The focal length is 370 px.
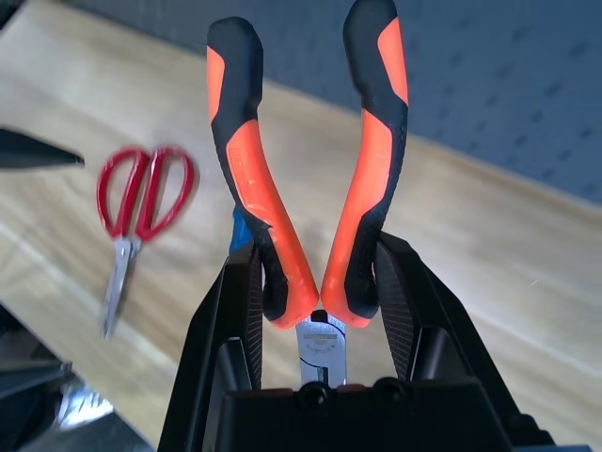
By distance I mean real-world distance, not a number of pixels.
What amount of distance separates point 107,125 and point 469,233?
0.331m

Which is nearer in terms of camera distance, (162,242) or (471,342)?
(471,342)

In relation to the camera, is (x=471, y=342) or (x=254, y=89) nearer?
(x=471, y=342)

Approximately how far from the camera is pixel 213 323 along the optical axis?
0.086 meters

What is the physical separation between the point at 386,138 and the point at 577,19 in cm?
12.7

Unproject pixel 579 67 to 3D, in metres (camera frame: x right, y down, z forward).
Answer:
(0.137, -0.076, 0.177)

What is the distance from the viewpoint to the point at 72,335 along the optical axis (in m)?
0.287

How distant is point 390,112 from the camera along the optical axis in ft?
0.345

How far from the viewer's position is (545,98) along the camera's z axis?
20.2 cm

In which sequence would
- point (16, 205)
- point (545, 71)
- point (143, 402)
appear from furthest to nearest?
point (16, 205)
point (143, 402)
point (545, 71)

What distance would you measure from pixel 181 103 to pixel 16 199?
0.599 ft

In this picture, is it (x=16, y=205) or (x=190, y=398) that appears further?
(x=16, y=205)

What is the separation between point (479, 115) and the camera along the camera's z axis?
232 mm

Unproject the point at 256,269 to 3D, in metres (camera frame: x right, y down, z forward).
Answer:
(-0.012, 0.013, 0.110)

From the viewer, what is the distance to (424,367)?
0.086m

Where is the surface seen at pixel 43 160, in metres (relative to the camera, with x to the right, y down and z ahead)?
(-0.125, -0.032, 0.182)

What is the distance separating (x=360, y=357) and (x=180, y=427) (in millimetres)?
191

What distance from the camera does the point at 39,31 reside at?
0.426 metres

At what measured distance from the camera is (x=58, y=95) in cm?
38.3

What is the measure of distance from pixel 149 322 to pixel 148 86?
22.6 centimetres

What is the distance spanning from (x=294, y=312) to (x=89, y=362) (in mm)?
235

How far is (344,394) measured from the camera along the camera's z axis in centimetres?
6.4

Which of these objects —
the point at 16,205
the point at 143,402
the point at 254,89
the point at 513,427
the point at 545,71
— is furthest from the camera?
the point at 16,205
